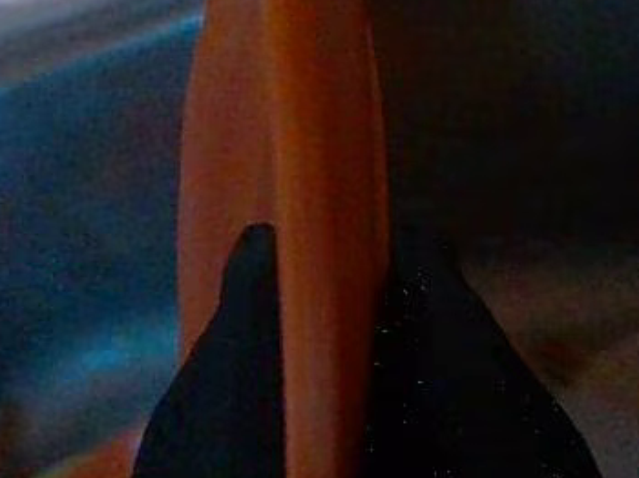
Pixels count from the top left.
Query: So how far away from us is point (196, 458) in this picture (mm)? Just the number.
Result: 64
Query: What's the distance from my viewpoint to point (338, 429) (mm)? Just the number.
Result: 62
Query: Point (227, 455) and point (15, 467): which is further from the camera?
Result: point (15, 467)
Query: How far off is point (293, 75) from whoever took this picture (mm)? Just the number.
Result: 61
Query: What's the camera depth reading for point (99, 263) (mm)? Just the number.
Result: 342
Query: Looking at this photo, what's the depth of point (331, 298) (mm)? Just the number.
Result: 62
